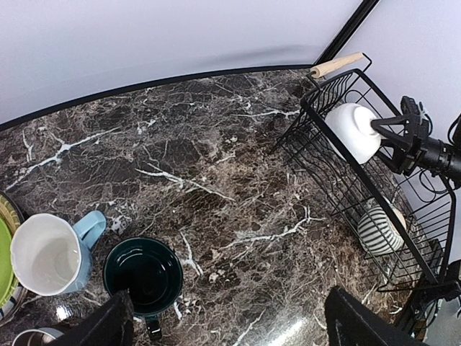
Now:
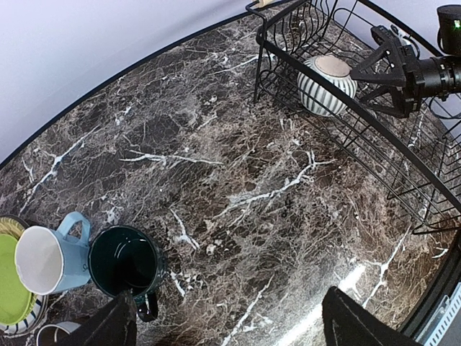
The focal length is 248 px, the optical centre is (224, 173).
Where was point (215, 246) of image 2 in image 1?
[217, 275]
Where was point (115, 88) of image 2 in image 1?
[142, 96]
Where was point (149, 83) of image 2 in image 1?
[177, 104]
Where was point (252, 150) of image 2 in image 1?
[261, 195]
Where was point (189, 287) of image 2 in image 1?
[187, 311]
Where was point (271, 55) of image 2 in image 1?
[287, 113]
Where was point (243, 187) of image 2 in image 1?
[250, 226]
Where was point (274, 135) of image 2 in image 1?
[281, 186]
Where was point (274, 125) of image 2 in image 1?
[281, 177]
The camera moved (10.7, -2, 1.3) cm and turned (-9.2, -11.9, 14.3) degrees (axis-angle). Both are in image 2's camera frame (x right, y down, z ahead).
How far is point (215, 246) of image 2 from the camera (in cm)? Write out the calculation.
In image 1: (217, 275)
Lens distortion: too large to triangulate
Depth by eye ≈ 34.4 cm
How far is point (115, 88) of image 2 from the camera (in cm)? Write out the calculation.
In image 1: (142, 96)
Lens distortion: too large to triangulate
Depth by eye ≈ 43.7 cm
